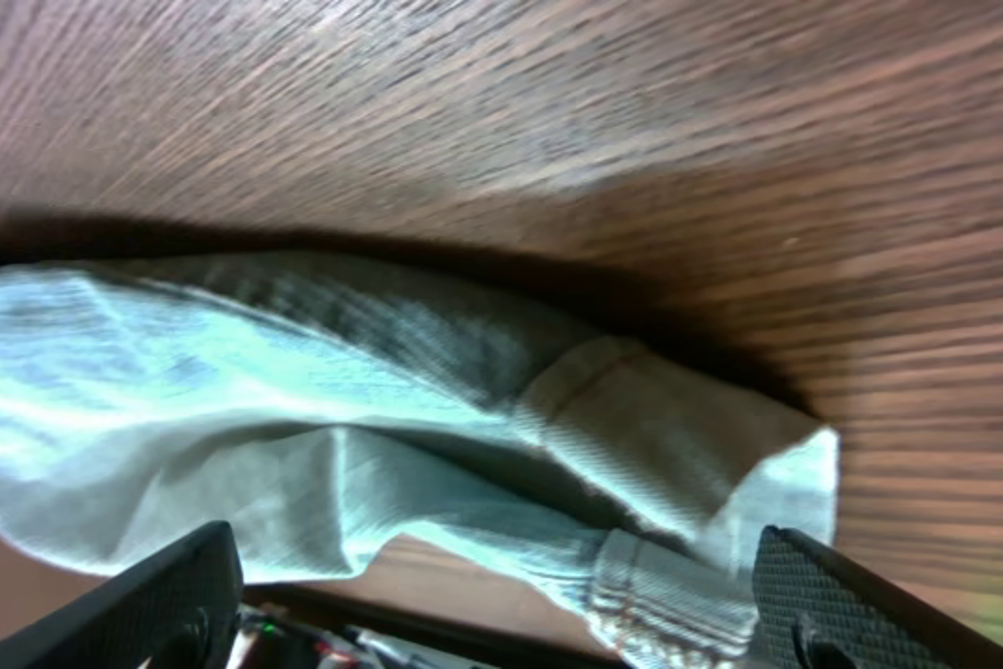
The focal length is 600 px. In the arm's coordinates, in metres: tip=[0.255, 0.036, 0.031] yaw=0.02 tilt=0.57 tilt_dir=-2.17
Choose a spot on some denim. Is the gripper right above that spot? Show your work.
Denim: at (337, 400)
Going straight down, the gripper lands at: (556, 431)
Error right in the picture: about -0.056 m
Error up in the picture: about -0.026 m (as if seen from straight overhead; perspective puts the point's pixel above the landing spot)
Picture right, in the arm's axes = (cos(yaw), sin(yaw)) = (cos(0.02), sin(0.02)) = (1.000, 0.020)
Picture up, in the arm's axes = (-sin(yaw), cos(yaw)) = (-0.020, 1.000)
Move = error right * picture right + error up * picture up = -0.056 * (1.000, 0.020) + (-0.026) * (-0.020, 1.000) = (-0.055, -0.027) m
Goal = tip + move = (0.255, 0.036) + (-0.055, -0.027) = (0.200, 0.009) m
Length of the move = sqrt((-0.055)^2 + (-0.027)^2) = 0.061 m
Lined up (within 0.02 m)? 0.061 >= 0.02, so no
